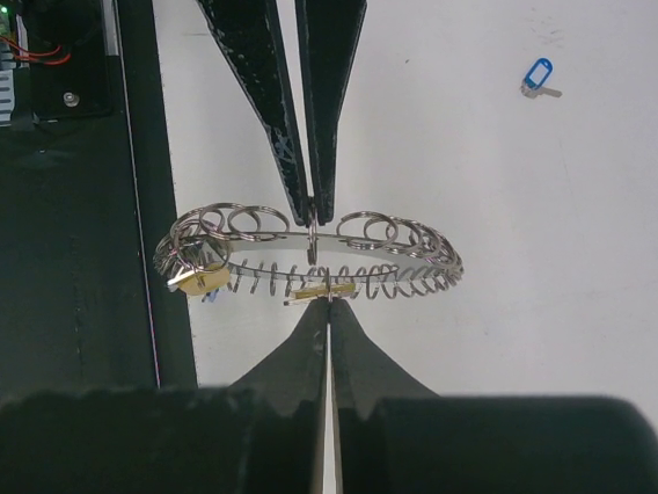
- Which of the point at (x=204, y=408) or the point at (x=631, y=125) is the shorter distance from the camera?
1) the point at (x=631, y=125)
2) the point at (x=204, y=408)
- 2) the point at (x=204, y=408)
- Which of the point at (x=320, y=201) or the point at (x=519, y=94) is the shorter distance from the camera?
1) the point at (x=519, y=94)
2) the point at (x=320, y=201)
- 2) the point at (x=320, y=201)
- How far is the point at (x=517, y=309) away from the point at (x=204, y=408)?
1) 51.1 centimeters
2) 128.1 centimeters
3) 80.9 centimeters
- 1) 51.1 centimeters
